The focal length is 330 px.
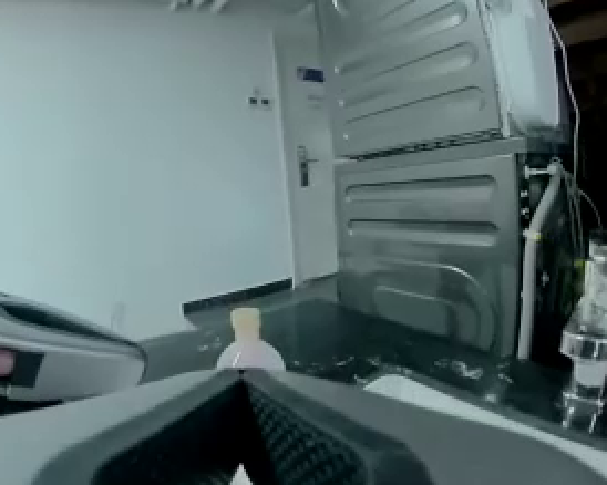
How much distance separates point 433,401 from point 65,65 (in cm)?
233.6

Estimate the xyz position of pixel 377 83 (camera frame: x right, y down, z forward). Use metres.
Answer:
(0.194, -0.388, 0.781)

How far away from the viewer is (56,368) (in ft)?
0.44

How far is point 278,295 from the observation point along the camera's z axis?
2.67m

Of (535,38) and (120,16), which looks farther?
(120,16)

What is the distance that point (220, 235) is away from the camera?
7.643 feet

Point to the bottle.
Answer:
(247, 339)

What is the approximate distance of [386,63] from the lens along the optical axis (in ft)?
2.45

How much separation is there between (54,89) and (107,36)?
509mm

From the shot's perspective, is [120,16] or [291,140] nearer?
[120,16]

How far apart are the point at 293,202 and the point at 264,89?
93.1cm

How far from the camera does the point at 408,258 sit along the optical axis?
82.0cm

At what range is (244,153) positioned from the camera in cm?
238.5

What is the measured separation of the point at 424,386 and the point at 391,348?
0.282 ft

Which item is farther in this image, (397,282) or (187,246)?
(187,246)

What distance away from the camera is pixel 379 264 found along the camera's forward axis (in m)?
0.89

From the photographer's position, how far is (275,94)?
2.50m

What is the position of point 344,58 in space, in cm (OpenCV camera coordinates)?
(12.5, -49.2, 83.6)
